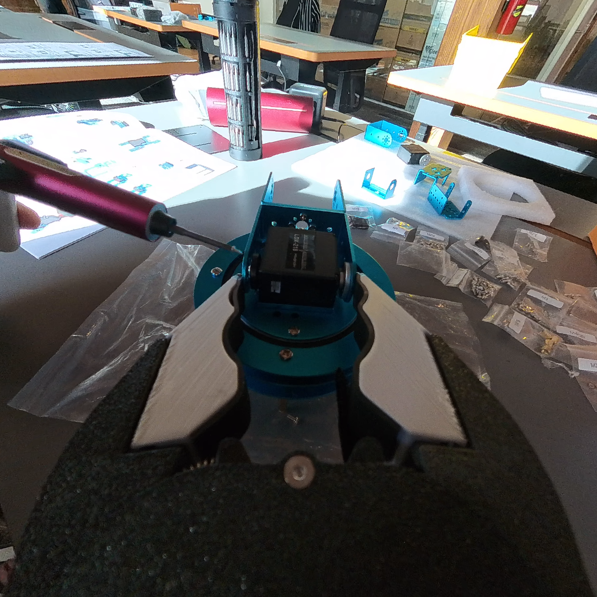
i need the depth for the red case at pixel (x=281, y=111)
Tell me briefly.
51.1 cm.

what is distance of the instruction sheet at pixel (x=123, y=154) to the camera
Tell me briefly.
About 41.3 cm from the camera.

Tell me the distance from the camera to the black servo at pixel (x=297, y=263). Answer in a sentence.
The depth is 13.6 cm.

